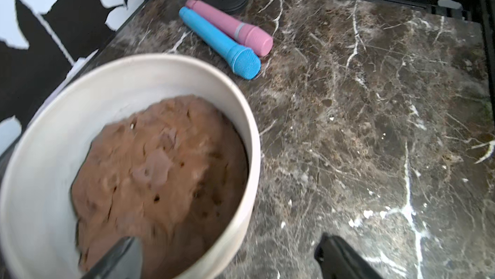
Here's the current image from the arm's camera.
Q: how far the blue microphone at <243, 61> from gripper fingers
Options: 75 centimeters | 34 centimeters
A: 34 centimeters
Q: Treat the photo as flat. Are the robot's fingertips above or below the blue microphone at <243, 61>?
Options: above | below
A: below
